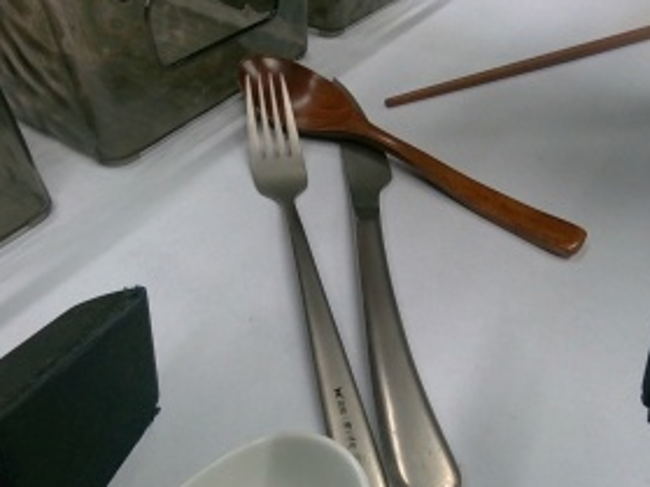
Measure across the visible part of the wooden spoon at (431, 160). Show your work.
Physical size ≈ 17.7 cm
Opposite edges: (241, 68), (585, 235)
Size in the image = √((585 - 241)² + (235 - 68)²) = 382 px
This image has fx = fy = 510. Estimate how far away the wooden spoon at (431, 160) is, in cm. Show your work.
Depth = focal length · physical size / size in the image = 510 · 17.7 / 382 = 23.6 cm
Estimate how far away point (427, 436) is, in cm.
14.4
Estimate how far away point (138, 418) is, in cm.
8.1
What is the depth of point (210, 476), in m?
0.12
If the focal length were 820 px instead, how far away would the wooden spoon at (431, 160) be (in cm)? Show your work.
Depth = focal length · physical size / size in the image = 820 · 17.7 / 382 = 38.0 cm
